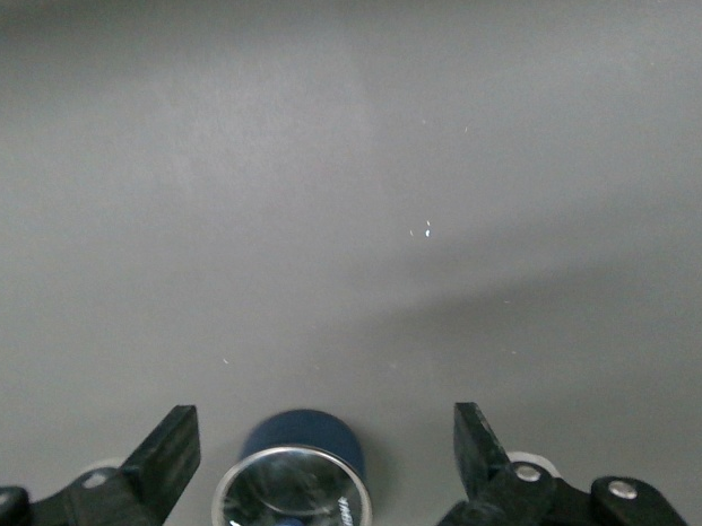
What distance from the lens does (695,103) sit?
1.543 ft

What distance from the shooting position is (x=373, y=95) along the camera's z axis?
468 mm

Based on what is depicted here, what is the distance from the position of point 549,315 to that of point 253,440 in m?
0.383

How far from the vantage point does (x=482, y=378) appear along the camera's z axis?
1.754 ft

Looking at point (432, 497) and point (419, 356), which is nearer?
point (419, 356)

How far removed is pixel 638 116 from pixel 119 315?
2.066ft

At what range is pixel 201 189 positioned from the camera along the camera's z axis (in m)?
0.487

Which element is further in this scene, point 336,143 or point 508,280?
point 508,280

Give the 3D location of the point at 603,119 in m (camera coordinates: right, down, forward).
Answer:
(0.275, -0.158, 0.473)

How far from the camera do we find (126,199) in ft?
1.605

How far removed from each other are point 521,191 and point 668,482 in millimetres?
440

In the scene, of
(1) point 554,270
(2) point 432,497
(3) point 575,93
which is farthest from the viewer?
(2) point 432,497

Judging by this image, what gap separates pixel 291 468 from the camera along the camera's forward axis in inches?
18.92

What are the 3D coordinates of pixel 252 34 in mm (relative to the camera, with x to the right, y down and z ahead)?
(-102, -238, 455)

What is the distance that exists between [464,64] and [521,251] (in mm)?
215

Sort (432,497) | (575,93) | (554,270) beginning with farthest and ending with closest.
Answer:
(432,497) → (554,270) → (575,93)

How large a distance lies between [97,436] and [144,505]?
0.533 metres

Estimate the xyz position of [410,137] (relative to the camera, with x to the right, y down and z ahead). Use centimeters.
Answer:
(6.5, -13.7, 47.7)

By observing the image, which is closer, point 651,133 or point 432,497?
point 651,133

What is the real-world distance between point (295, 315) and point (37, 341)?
0.311m

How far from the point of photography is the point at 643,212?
0.494 meters

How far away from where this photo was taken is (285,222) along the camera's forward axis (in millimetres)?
495

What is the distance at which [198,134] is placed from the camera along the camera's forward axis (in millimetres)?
476
